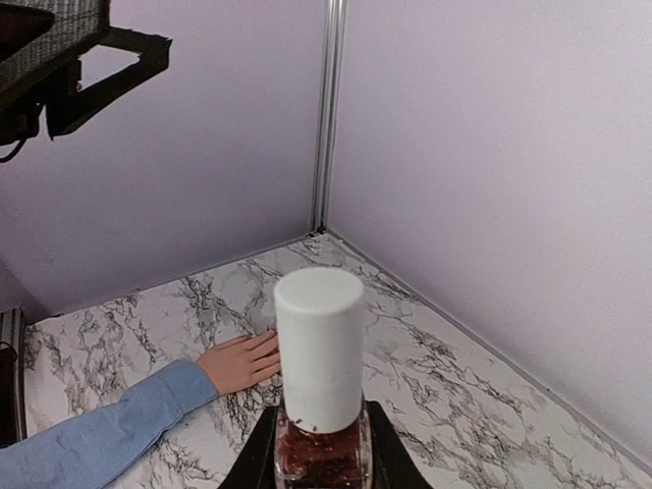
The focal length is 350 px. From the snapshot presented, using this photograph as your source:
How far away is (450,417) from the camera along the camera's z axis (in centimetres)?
42.9

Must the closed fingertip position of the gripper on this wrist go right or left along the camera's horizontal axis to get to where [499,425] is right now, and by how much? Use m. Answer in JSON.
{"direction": "right", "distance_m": 0.263}

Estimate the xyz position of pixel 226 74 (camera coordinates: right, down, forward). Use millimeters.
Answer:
(-171, -319, 605)

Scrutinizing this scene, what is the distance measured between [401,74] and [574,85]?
12.54 inches

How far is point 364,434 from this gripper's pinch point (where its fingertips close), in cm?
2.6

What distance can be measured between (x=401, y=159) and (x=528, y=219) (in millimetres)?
269

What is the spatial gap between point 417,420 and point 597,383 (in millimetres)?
308

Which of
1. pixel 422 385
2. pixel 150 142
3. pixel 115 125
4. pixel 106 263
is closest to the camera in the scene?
pixel 422 385

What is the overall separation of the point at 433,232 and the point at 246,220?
16.03 inches

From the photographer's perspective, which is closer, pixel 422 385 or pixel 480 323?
pixel 422 385

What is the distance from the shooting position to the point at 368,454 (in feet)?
0.218

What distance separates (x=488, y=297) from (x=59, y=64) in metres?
0.628

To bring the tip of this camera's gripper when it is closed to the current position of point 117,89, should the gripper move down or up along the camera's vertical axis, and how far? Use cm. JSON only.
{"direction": "up", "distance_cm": 12.7}

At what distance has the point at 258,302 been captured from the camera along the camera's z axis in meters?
0.622

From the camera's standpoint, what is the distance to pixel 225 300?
62.0cm

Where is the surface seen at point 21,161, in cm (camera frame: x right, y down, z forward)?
(-49.9, -13.6, 43.8)

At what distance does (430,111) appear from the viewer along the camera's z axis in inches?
22.29

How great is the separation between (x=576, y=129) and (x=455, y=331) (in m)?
0.390

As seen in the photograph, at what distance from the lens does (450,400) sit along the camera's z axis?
1.488 feet

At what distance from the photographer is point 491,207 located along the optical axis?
0.518 meters

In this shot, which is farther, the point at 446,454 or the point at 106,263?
the point at 106,263

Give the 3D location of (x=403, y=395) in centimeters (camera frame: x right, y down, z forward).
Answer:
(12.6, 22.1, 46.3)

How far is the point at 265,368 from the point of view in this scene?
0.478 m

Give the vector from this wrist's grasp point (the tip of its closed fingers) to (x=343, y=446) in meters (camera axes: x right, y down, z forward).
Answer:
(0.005, -0.009, -0.028)

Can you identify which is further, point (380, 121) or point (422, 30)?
point (380, 121)

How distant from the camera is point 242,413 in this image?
423 millimetres

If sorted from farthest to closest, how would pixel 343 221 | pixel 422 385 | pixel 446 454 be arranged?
1. pixel 343 221
2. pixel 422 385
3. pixel 446 454
